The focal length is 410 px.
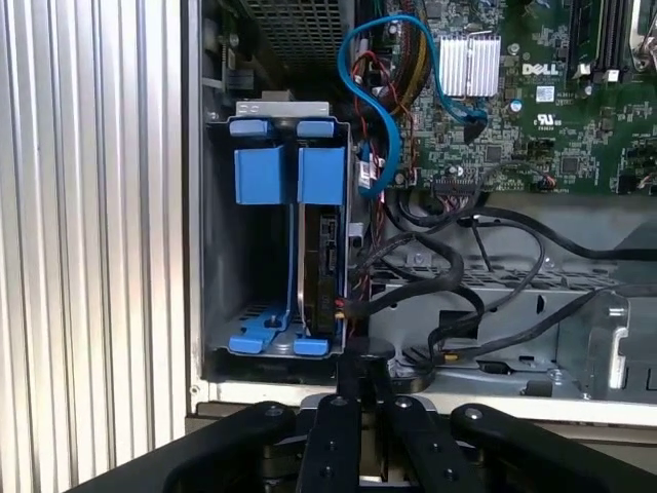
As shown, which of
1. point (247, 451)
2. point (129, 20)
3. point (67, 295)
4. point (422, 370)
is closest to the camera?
point (247, 451)

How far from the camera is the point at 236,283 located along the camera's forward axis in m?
0.250

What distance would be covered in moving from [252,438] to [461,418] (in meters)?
0.050

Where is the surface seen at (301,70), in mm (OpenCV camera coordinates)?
(-19, -130, 290)

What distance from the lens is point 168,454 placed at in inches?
3.34

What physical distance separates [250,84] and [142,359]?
0.277 metres

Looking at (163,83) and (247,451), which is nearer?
(247,451)

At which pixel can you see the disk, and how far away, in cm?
[319,258], 19.9 cm

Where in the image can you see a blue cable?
(345, 57)

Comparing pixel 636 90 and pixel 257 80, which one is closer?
pixel 257 80

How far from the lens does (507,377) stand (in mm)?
216

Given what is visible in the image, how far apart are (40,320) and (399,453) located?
1.318 ft

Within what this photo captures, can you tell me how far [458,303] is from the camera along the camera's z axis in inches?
9.78

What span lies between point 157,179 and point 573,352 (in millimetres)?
336

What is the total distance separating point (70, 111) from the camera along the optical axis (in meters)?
0.352

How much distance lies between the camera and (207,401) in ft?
0.630

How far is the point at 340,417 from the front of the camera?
10.0 centimetres

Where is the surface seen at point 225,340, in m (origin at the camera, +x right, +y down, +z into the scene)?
(-0.052, 0.045, 0.206)

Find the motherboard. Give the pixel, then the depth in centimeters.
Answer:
(534,112), 30.7 centimeters

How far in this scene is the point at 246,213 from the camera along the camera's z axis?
26.4cm
